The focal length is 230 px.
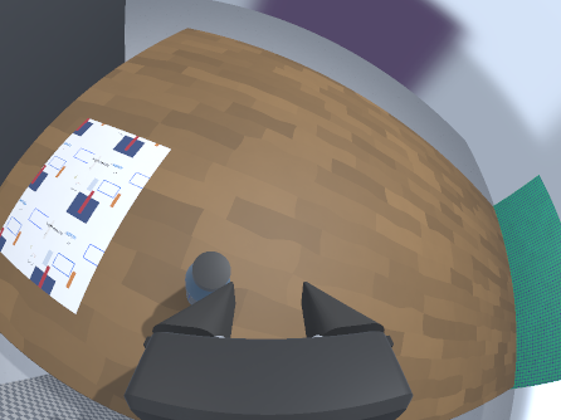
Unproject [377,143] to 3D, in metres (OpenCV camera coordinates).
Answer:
(0.285, -0.194, 0.620)

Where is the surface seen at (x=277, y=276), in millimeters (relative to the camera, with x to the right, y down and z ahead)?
(-4, 94, 320)

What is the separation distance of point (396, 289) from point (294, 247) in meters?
0.228

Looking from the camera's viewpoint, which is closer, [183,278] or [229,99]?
[183,278]

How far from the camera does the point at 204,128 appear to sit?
1.326 ft

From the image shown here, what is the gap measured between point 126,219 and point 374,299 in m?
0.416

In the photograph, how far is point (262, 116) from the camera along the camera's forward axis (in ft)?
1.579

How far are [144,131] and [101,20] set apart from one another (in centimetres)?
71.0

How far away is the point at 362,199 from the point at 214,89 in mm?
414

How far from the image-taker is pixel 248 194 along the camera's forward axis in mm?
369

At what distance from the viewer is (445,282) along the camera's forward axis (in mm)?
467

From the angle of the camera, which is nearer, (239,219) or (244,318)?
(244,318)

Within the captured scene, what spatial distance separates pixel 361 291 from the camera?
36.1 cm

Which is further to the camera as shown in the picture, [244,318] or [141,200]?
[141,200]

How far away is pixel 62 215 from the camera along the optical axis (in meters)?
0.232

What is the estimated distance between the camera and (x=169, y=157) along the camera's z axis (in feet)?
1.137

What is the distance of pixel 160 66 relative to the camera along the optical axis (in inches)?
18.25
